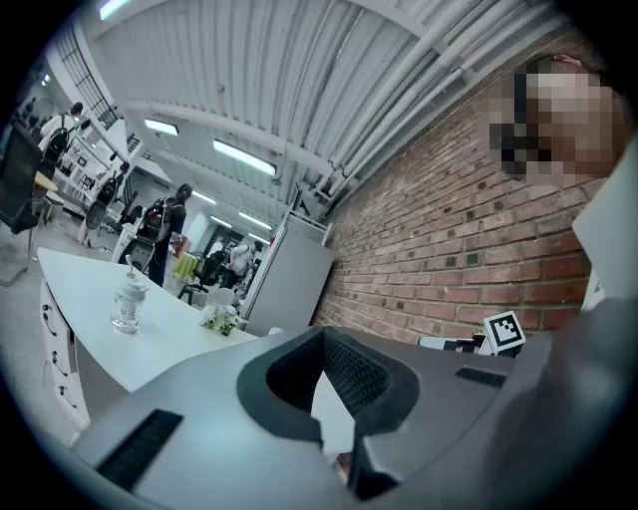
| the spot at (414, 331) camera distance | 468 mm |
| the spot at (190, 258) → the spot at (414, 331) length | 4031 mm |
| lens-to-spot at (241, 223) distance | 4283 mm |
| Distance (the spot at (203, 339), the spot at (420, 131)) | 1959 mm |
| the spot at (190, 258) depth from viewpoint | 2791 mm |
